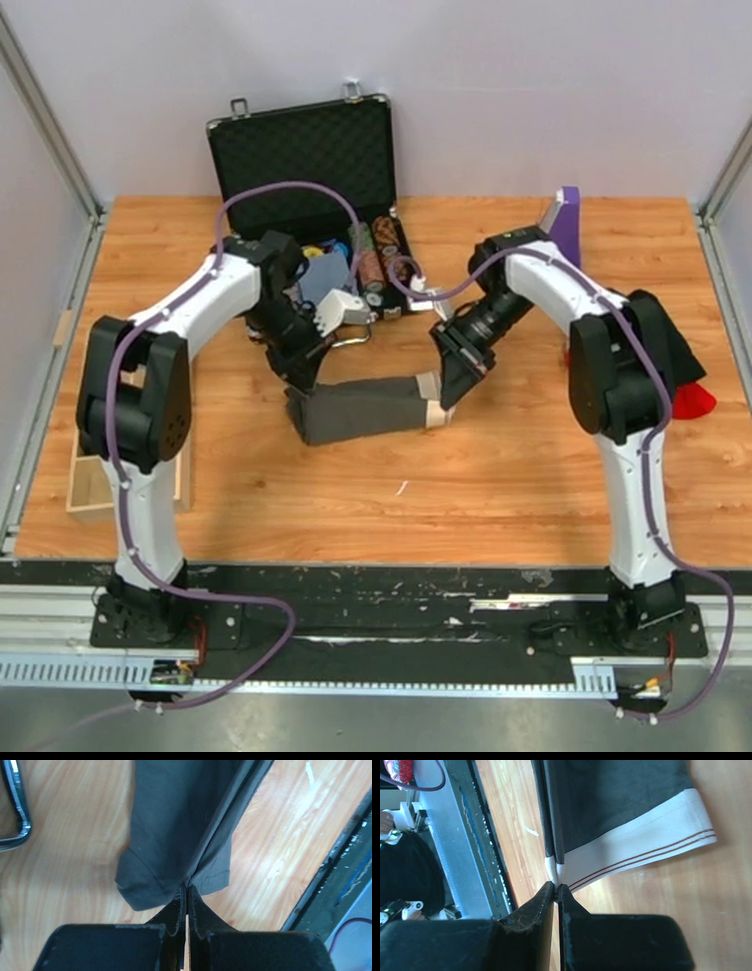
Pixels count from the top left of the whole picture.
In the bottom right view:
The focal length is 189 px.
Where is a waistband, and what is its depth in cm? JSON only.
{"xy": [643, 847], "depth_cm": 14.7}
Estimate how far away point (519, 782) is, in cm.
25.5
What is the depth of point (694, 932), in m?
0.144
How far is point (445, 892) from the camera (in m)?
0.920
